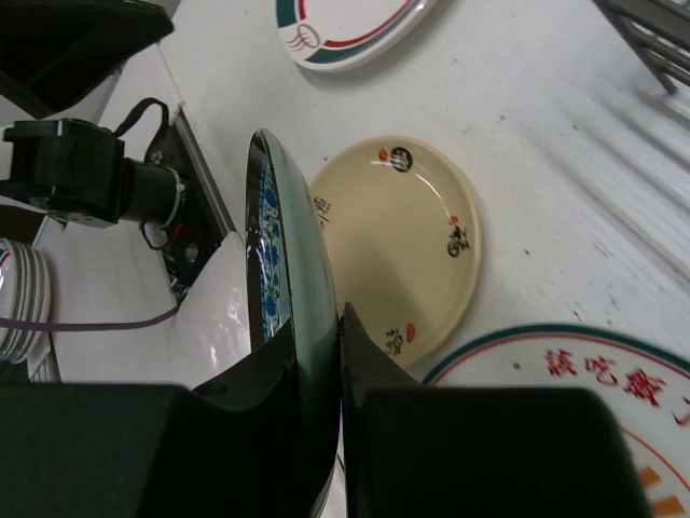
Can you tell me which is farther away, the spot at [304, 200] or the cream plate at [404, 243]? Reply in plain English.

The cream plate at [404, 243] is further.

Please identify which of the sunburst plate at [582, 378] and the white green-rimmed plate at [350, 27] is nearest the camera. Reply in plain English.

The sunburst plate is closer.

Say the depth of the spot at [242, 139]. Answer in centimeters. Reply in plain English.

It's 40.7 centimetres away.

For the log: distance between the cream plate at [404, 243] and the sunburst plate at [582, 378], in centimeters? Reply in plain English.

Close to 12.5 centimetres.

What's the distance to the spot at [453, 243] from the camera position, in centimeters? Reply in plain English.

The spot at [453, 243] sits about 24.7 centimetres away.

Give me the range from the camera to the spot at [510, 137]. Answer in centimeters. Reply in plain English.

Roughly 23.6 centimetres.

